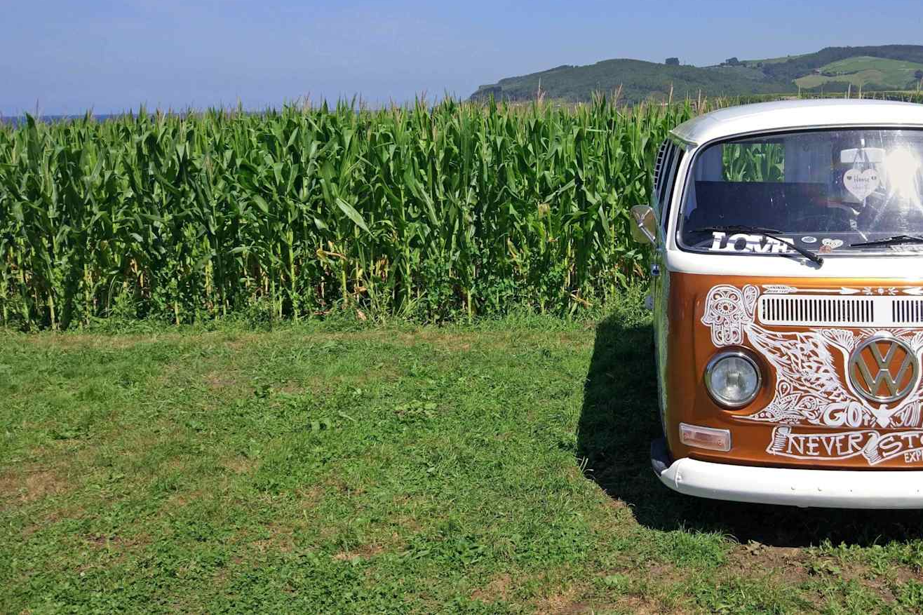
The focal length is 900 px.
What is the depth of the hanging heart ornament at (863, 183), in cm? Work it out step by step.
Edge pixels: (842, 182), (880, 182)
Real size ~ 19.3 cm
Size in the image = 880 - 842 = 38 px
Depth = focal length * real size / size in the image = 900 * 19.3 / 38 = 457.1 cm
